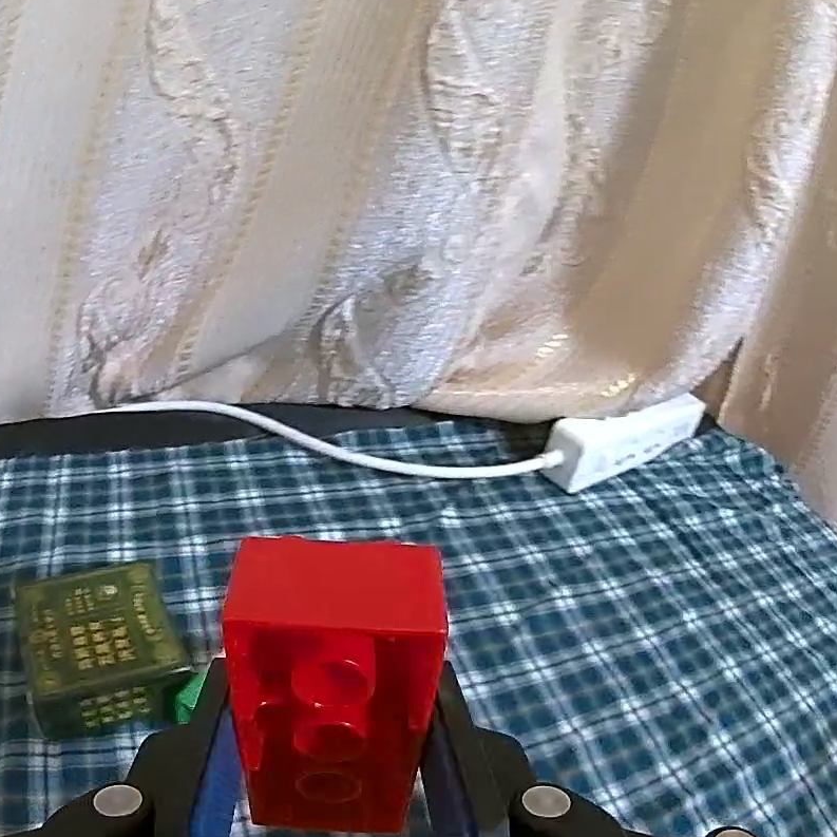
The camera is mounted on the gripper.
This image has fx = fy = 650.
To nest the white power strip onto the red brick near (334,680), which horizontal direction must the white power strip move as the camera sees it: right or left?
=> left
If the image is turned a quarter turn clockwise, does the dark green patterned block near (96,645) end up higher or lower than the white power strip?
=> higher
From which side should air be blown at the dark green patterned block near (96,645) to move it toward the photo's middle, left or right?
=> left
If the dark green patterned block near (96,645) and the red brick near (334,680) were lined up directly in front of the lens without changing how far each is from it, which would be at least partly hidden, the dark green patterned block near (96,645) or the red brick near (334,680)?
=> the dark green patterned block
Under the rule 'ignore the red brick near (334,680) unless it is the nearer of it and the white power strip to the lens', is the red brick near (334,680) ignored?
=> no
